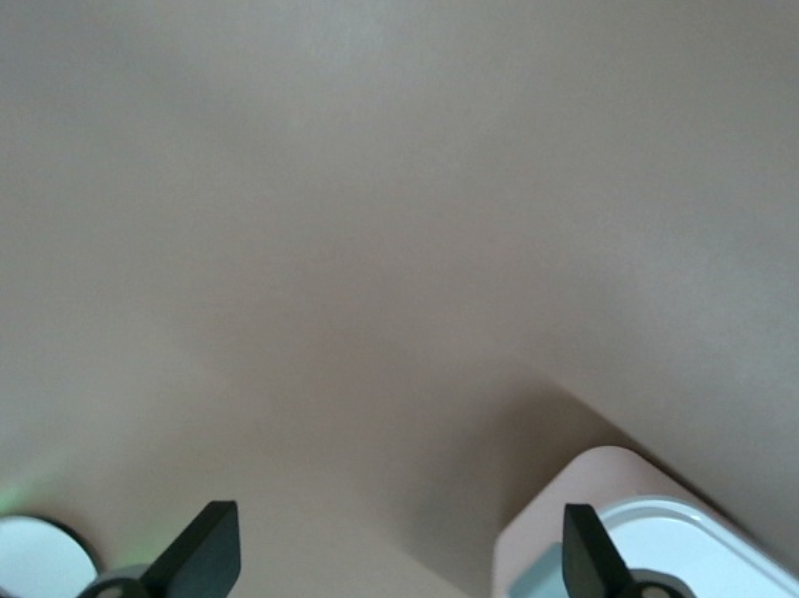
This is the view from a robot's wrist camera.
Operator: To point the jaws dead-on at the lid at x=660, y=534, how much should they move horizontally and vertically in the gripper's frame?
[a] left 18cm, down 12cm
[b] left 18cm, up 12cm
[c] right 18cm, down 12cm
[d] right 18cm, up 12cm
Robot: [c] right 18cm, down 12cm
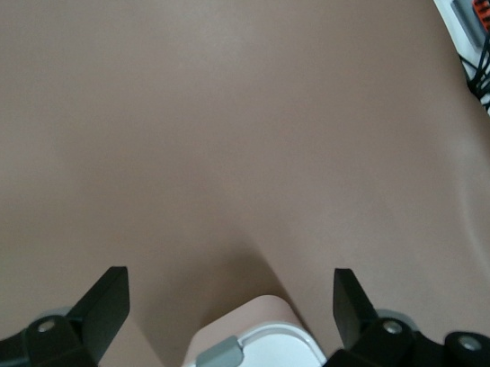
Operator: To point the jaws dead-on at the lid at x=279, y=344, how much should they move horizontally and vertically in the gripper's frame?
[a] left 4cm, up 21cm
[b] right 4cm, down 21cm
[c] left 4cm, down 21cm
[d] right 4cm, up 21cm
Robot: [b] right 4cm, down 21cm
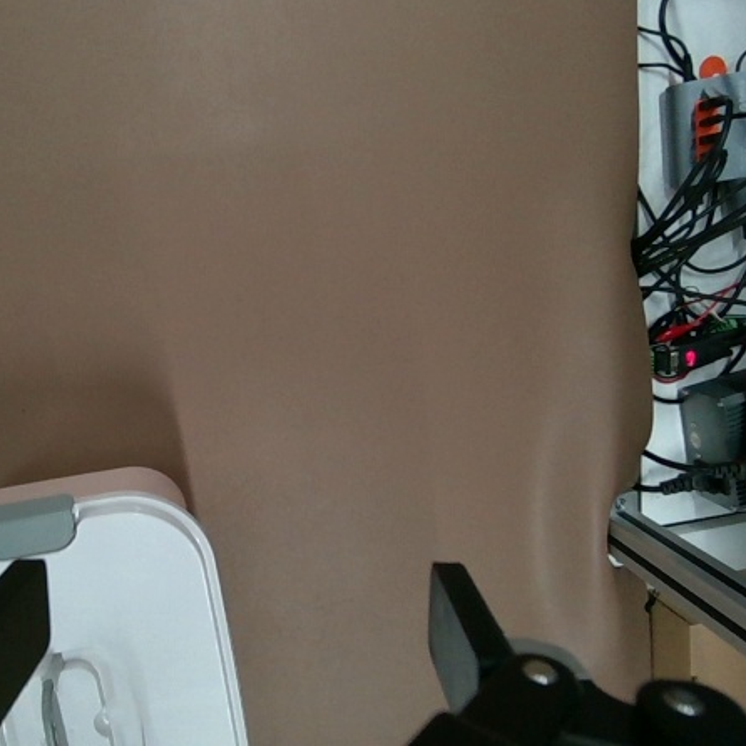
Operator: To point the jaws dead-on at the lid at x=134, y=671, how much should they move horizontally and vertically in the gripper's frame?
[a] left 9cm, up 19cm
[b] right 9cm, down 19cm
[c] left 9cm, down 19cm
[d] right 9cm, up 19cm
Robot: [c] left 9cm, down 19cm
